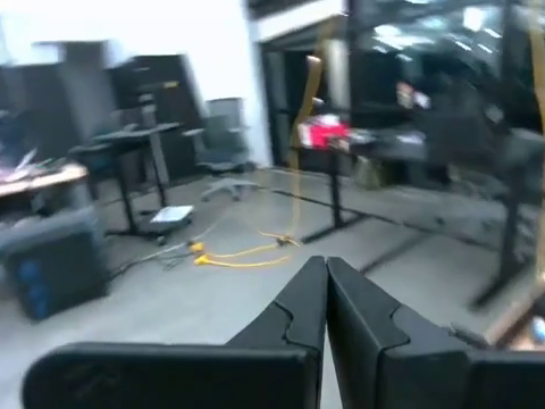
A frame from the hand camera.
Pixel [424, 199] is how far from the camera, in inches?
138.1 inches.
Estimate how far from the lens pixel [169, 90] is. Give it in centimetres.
Depth: 358.0 centimetres.
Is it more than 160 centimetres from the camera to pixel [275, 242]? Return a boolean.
True
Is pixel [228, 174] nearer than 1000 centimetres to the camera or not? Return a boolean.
True
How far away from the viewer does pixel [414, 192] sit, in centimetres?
It's 370.1 centimetres away.
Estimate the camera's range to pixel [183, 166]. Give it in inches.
I'd say 171.4 inches.
